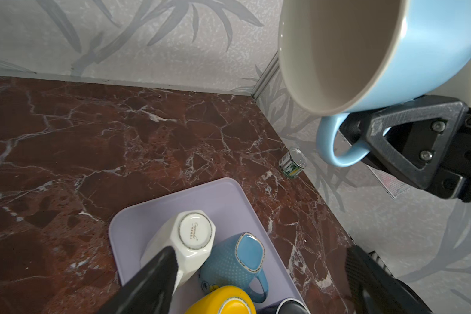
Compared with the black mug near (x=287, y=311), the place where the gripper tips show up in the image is higher.
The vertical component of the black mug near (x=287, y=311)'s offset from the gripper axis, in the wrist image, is 9.7 inches down.
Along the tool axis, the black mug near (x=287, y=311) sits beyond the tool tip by 3.8 inches.
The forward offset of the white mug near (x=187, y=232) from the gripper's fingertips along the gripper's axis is 5.1 inches.
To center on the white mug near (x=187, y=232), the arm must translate left.
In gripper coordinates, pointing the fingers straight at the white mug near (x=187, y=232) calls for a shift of 3.7 inches left and 5.2 inches down.
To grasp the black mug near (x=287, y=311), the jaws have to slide right.
